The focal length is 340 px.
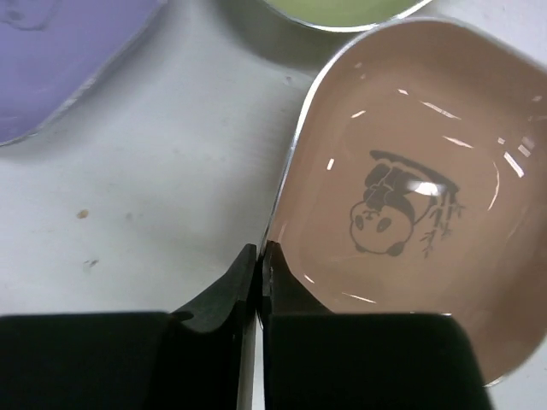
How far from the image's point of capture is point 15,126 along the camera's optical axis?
17.1cm

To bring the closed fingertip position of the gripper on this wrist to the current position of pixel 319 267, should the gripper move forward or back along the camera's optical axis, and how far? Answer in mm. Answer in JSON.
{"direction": "forward", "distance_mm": 22}

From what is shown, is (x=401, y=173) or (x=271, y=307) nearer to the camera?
(x=271, y=307)

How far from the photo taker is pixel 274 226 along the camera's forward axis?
164 mm

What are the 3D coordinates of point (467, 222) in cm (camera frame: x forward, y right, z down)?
(17.1, 9.8, 0.8)

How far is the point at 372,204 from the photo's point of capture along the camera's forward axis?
167 mm

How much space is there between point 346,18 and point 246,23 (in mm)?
47

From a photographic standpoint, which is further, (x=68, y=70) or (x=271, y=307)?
(x=68, y=70)

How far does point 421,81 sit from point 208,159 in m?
0.110

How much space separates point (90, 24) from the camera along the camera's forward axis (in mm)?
159

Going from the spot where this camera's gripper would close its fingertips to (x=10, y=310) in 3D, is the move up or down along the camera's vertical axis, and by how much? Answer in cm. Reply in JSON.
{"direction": "down", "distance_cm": 4.0}

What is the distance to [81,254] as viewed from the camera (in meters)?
0.184

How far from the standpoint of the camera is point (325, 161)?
16.4 centimetres

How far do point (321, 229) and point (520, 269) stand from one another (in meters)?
0.105

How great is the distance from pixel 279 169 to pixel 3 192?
14.8 centimetres

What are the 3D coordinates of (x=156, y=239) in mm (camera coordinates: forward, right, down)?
(181, -64, 17)

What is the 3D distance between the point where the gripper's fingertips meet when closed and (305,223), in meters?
0.030

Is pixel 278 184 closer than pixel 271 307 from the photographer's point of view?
No

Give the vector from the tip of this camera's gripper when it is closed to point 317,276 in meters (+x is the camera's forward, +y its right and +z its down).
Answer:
(0.022, 0.027, 0.016)

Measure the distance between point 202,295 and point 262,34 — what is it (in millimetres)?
128

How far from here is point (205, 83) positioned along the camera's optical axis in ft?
0.544

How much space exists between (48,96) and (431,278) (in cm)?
21.3

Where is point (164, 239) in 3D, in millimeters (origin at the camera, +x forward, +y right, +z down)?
(181, -59, 17)

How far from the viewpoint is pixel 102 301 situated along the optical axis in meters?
0.188

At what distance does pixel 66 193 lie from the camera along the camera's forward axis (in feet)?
0.582
